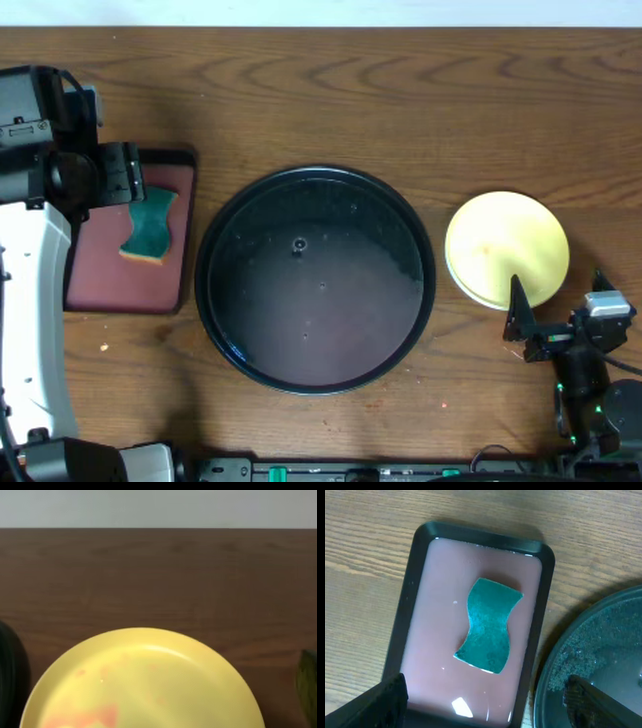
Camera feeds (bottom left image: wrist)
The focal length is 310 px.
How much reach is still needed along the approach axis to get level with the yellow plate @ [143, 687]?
14.6 centimeters in the pointing direction.

